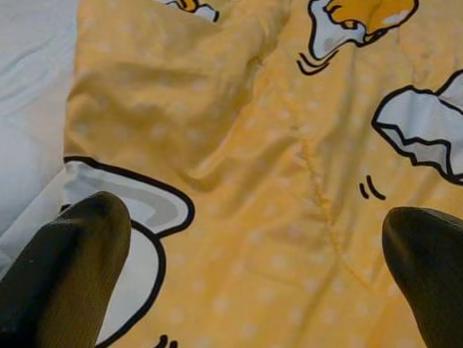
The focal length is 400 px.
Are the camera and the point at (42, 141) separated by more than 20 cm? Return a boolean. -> True
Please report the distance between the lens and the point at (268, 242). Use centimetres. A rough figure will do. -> 30 cm
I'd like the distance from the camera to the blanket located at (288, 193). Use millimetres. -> 336 mm
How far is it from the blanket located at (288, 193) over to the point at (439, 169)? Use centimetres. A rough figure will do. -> 13 cm
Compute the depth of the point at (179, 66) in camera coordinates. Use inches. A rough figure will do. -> 14 in
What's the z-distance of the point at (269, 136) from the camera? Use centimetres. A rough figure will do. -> 35 cm
